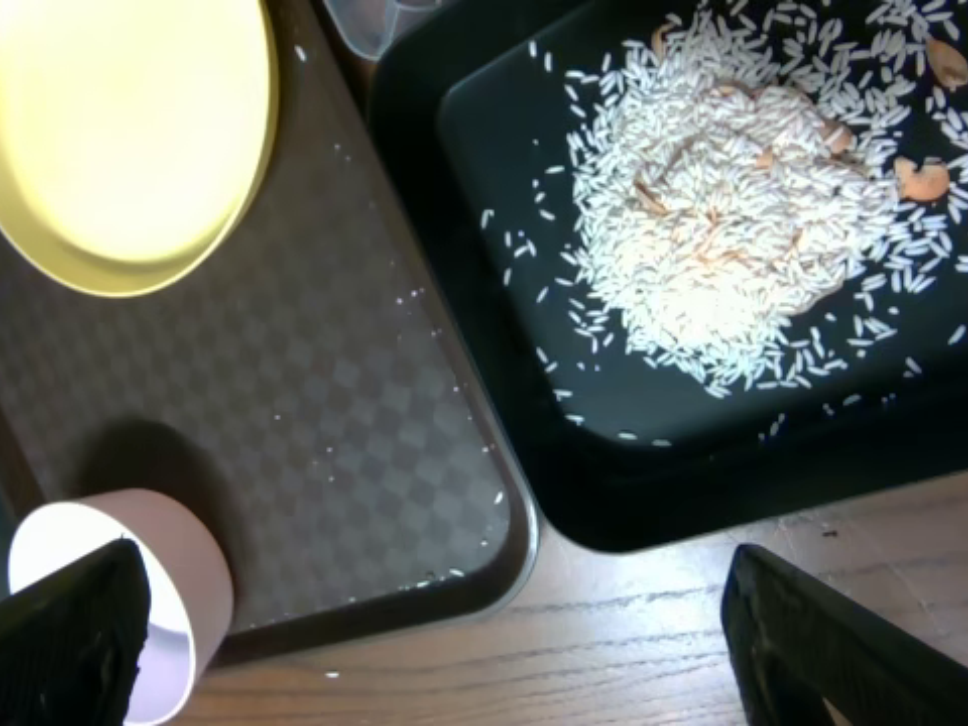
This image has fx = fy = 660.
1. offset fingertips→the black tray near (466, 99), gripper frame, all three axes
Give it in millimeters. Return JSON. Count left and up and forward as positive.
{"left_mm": -14, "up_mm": 58, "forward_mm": 194}
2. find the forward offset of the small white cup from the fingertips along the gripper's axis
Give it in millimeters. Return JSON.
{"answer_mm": 180}
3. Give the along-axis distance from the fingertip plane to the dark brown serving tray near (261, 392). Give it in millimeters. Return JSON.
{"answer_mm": 203}
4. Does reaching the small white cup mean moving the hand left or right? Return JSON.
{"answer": "left"}
